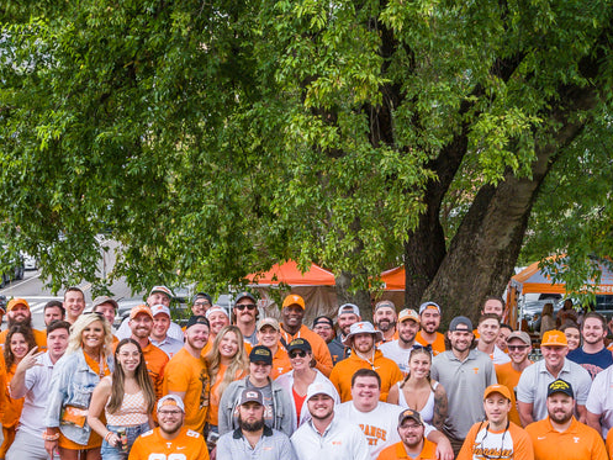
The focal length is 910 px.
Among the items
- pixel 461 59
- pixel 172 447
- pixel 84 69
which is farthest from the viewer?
pixel 84 69

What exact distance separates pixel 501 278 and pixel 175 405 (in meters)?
5.23

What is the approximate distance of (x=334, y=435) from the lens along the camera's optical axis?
685cm

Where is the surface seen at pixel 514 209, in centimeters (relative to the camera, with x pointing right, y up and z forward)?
(244, 24, 1059)

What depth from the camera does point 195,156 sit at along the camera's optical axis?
10953 millimetres

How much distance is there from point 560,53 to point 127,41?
4.88 metres

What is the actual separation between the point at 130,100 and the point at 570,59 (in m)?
5.14

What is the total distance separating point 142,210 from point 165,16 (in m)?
2.32

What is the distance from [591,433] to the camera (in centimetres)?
674

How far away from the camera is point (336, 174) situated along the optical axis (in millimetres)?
9062

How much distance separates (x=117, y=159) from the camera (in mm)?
10986

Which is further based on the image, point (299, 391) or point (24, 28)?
point (24, 28)

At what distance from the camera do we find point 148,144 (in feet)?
37.6

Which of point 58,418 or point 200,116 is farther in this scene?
point 200,116

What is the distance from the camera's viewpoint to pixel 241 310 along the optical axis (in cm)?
876

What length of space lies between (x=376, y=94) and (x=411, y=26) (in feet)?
2.35

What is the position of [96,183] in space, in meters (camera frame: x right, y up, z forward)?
(-2.43, 0.54, 10.68)

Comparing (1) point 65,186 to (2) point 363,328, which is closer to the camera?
(2) point 363,328

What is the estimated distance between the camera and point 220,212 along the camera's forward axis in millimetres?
10149

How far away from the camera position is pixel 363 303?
448 inches

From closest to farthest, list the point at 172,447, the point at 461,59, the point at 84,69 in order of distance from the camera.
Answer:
the point at 172,447 → the point at 461,59 → the point at 84,69

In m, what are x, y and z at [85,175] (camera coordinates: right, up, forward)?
(-2.56, 0.62, 10.69)

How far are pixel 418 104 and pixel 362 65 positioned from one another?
106cm
